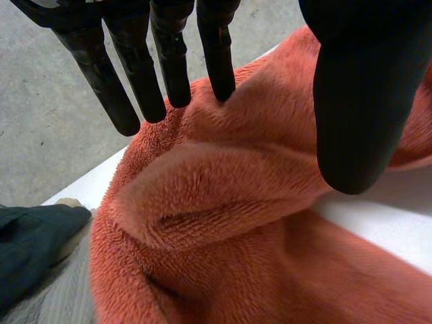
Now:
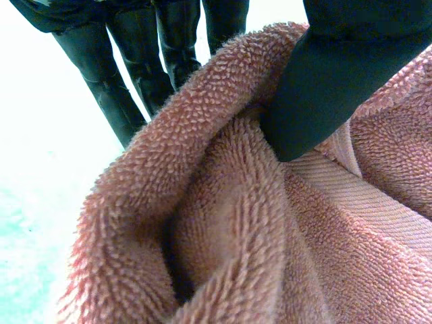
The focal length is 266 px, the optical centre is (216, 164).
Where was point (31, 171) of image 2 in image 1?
out of view
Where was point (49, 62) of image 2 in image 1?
out of view
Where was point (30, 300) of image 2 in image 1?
out of view
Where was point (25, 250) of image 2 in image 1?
out of view
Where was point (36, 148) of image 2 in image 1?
out of view
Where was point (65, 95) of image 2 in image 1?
out of view
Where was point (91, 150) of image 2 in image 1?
out of view
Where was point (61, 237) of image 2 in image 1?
out of view
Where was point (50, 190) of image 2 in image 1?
out of view
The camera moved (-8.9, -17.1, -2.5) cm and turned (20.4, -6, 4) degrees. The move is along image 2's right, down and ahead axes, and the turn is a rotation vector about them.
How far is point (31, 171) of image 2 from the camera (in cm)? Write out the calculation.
Match in image 1: out of view, so can't triangulate
Depth by eye ≈ 55.1 cm
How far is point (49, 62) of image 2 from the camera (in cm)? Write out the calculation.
Match in image 1: out of view, so can't triangulate
Depth by eye ≈ 60.3 cm
